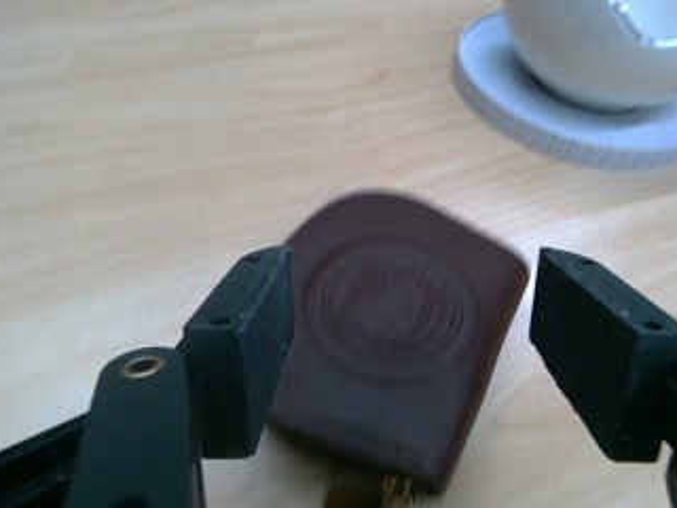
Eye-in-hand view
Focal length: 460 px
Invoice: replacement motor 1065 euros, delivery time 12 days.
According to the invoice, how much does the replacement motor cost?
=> The replacement motor costs 1065 euros.
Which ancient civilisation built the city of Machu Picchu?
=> The Inca
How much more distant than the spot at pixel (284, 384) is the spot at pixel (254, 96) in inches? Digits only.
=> 5.5
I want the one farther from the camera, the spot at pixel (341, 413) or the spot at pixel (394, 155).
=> spot at pixel (394, 155)
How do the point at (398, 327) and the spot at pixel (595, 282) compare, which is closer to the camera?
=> spot at pixel (595, 282)
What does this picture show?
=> It shows a black two-jawed gripper positioned around a flat dark brown object on a light wooden surface, with a white rounded vessel on a round base behind it.
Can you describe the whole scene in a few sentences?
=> A dark brown, flat object with rounded corners and a circular embossed mark lies on a light wooden surface, between the two black jaws of a gripper. In the upper right corner, a white rounded vessel sits on a pale grey-blue round base with a ridged edge. The image is slightly blurry.
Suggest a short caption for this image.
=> Gripper around a dark brown object
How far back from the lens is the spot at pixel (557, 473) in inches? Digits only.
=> 6.1
